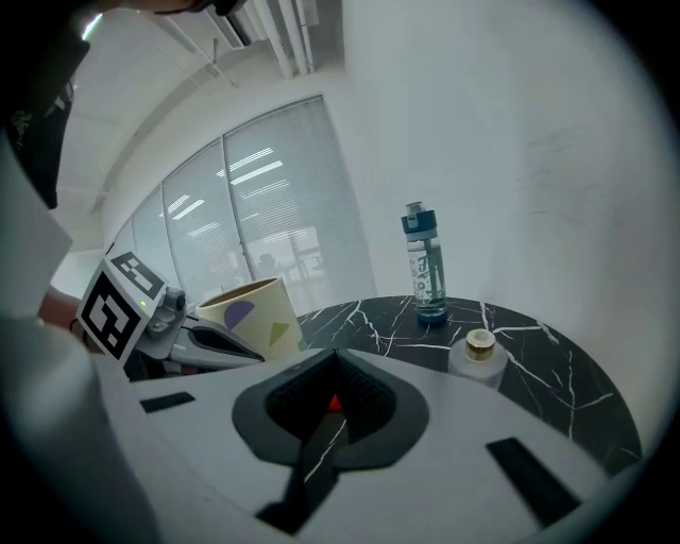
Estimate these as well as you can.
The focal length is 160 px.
<question>Please verify whether the lens is less than 49 centimeters from the spot at (x=234, y=305). Return a boolean.</question>
<answer>True</answer>
<question>Could you estimate how much farther the spot at (x=257, y=262) is from the camera than the spot at (x=413, y=154)? Measure in centimeters.</question>
<answer>65.2</answer>
<question>From this vantage point, how far off is the spot at (x=432, y=317)? Measure in centimeters.</question>
<answer>31.4</answer>
<question>How far is the spot at (x=267, y=327) from where the picture was taken? Measure in centimeters.</question>
<answer>23.8</answer>
<question>which is deeper the spot at (x=395, y=343) or the spot at (x=377, y=167)</question>
<answer>spot at (x=377, y=167)</answer>
<question>Estimate the true distance between the spot at (x=395, y=343) and the spot at (x=267, y=327). Measure in centimeters.</question>
<answer>24.3</answer>
